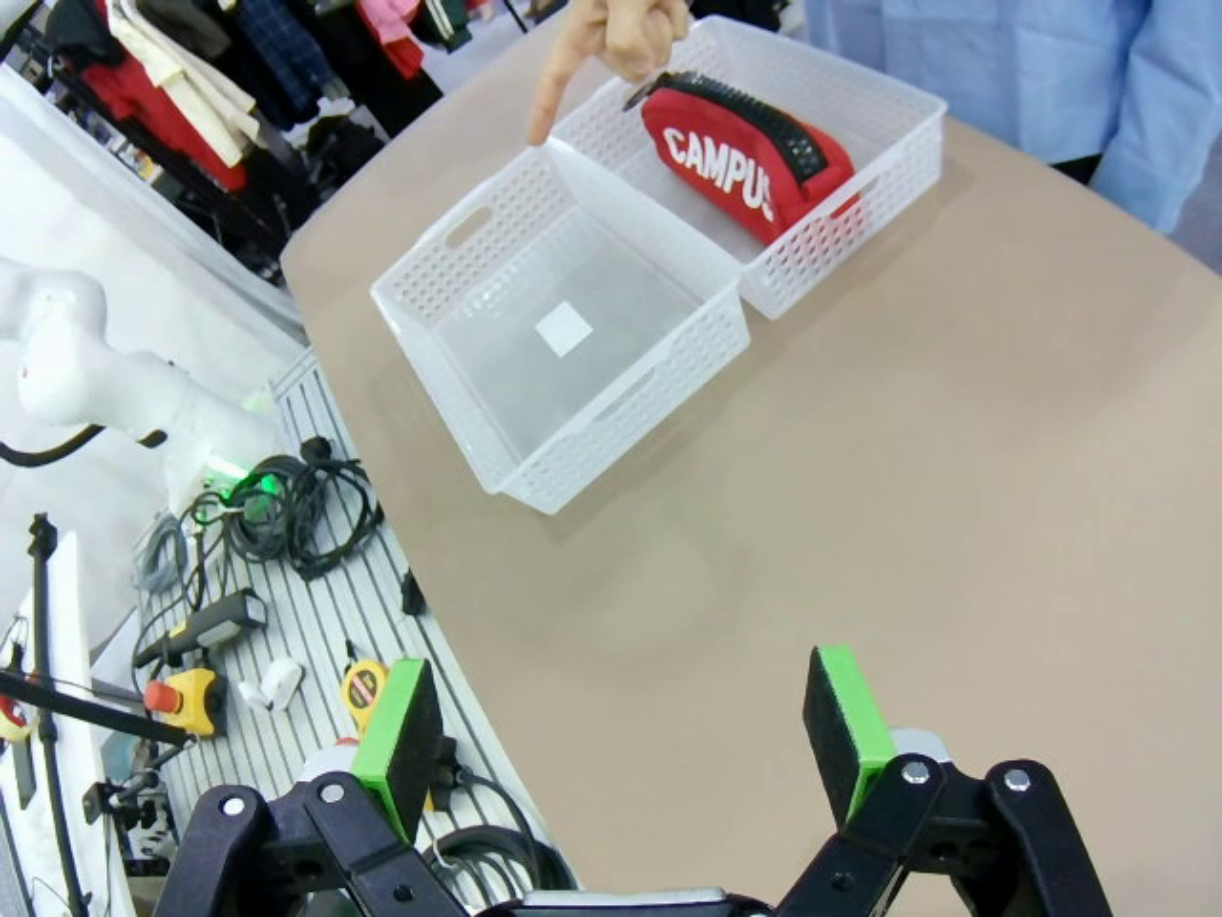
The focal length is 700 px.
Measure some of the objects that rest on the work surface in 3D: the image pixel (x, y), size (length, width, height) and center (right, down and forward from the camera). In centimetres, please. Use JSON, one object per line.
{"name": "white plastic basket", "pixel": [552, 318], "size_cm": [33.4, 22.5, 7.4], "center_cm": [-6.2, -13.3, 55.5]}

